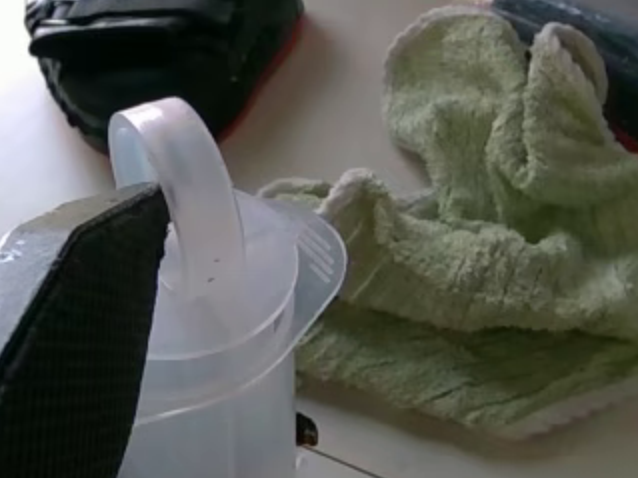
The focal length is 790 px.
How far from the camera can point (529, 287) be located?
34.6 cm

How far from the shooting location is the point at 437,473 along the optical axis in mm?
343

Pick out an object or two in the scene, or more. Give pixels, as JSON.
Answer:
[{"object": "white plunger ring", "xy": [193, 179]}]

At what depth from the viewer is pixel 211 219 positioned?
11.4 cm

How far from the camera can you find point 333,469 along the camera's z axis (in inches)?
13.84

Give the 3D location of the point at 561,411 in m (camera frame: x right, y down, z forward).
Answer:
(0.109, 0.077, 0.348)

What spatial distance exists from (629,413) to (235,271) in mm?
288

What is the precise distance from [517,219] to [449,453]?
0.133 meters

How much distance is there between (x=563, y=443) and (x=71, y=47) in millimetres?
373

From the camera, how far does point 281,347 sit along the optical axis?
12.4cm

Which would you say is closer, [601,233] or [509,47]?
[601,233]

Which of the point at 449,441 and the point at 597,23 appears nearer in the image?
the point at 449,441

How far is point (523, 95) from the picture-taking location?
0.409 m

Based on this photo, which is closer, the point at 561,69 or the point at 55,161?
the point at 561,69

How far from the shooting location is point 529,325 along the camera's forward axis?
348 mm

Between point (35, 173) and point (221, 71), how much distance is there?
144 mm

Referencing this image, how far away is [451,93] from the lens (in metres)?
0.492

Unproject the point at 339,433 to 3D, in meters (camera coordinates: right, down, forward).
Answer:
(0.010, 0.088, 0.363)
